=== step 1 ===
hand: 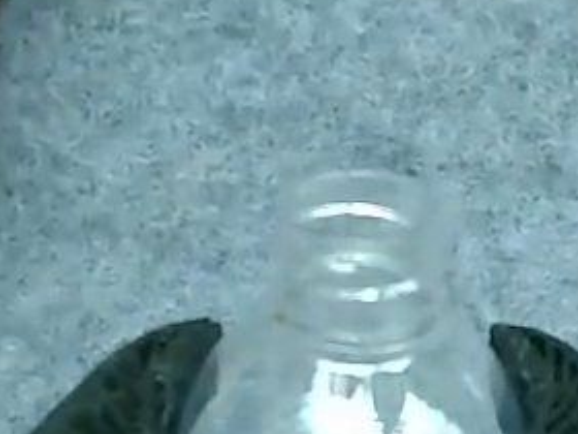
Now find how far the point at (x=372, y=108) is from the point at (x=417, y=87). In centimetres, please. Roughly 1.0 centimeters in a straight line.
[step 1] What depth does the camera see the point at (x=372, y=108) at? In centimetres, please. I'd estimate 17.9 centimeters.
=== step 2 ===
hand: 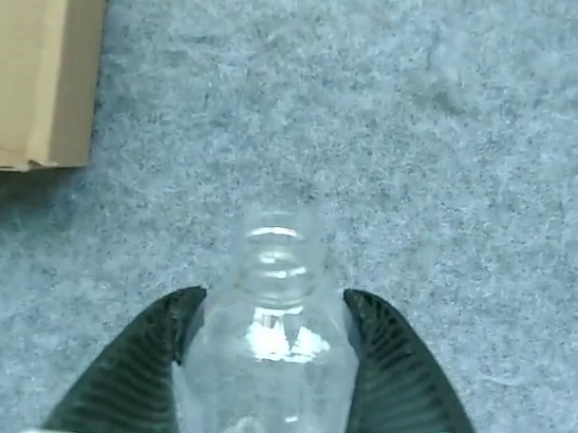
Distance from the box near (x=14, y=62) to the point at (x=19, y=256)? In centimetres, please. 6.7 centimeters
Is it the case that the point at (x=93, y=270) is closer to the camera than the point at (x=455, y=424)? no
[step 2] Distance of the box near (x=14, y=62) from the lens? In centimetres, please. 16.3 centimeters or so.
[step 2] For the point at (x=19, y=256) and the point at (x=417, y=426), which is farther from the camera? The point at (x=19, y=256) is the more distant one.
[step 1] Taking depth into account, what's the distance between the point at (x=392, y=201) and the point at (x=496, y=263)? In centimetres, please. 2.4 centimeters
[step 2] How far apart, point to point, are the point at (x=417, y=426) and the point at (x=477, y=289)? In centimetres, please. 12.2 centimeters or so.
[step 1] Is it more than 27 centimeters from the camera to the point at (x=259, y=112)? no
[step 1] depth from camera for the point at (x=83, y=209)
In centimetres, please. Approximately 18.1 centimeters.
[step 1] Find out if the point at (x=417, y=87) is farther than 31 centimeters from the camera no
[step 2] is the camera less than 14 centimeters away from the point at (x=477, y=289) no
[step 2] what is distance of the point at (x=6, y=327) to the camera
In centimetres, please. 17.3 centimeters, roughly.
